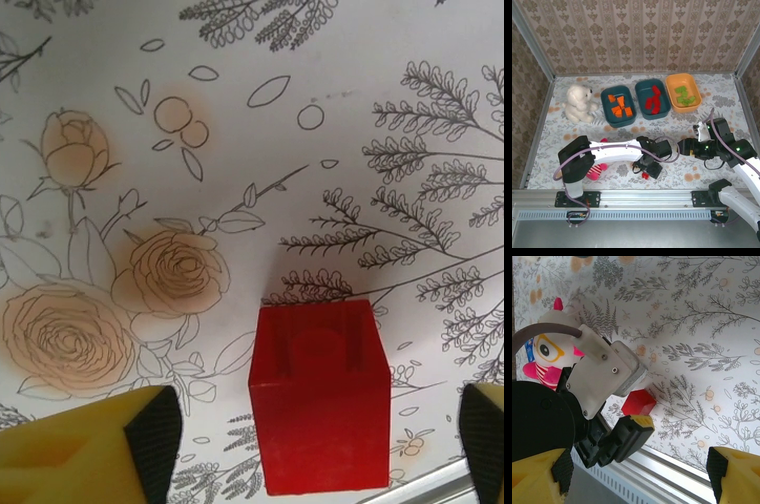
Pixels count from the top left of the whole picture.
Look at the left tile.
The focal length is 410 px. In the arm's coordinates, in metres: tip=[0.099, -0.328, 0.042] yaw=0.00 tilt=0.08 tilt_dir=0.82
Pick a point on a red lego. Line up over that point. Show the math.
Red lego: at (318, 410)
Spot straight below the gripper: (319, 402)
Error right in the picture ~ 0.000 m
Error up in the picture ~ 0.000 m
Picture right, in the arm's axes = (cos(yaw), sin(yaw)) = (cos(0.00), sin(0.00)) = (1.000, 0.000)
Picture up, in the arm's axes = (-sin(yaw), cos(yaw)) = (0.000, 1.000)
Move = error right * picture right + error up * picture up = 0.000 * (1.000, 0.000) + 0.000 * (0.000, 1.000) = (0.000, 0.000) m
Goal = tip + move = (0.099, -0.328) + (0.000, 0.000) = (0.099, -0.328) m
Distance to move = sqrt(0.000**2 + 0.000**2) = 0.000 m
Lined up before the move (within 0.02 m)? 0.000 < 0.02, so yes
